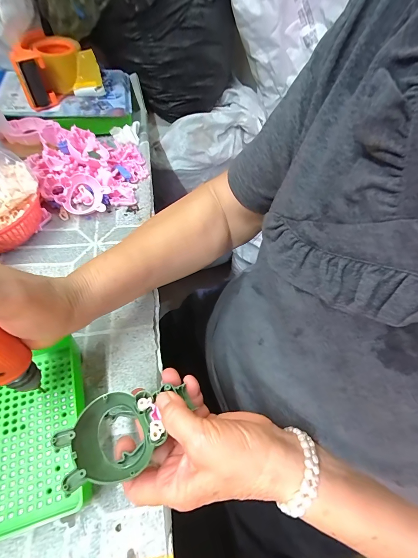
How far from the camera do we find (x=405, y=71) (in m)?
0.169

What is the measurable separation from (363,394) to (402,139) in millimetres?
161

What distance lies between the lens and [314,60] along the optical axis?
229mm

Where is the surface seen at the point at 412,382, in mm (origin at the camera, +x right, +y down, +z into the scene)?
(124, 64, 168)

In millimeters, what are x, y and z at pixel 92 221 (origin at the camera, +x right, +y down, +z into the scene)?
(-173, -83, 411)

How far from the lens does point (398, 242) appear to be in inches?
6.57

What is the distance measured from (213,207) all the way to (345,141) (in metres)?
0.148

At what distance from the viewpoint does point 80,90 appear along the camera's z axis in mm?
497

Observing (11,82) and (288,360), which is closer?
(288,360)

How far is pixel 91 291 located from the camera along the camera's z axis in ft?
0.716

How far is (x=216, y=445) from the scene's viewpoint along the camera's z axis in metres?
0.181

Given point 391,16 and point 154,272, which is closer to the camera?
point 391,16

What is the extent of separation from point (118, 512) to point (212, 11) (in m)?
0.815

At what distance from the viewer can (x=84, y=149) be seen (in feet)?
1.476

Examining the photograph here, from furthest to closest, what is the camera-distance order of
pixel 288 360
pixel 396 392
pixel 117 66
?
pixel 117 66
pixel 288 360
pixel 396 392

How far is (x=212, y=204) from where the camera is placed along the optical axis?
316 millimetres

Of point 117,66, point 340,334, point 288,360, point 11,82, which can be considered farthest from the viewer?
point 117,66

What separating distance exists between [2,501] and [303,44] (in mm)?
938

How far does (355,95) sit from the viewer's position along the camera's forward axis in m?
0.195

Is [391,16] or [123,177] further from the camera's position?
[123,177]

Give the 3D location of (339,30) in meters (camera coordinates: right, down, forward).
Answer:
(0.089, -0.169, 0.199)

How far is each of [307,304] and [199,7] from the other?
64.8cm

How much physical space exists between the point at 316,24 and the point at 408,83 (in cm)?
66.9
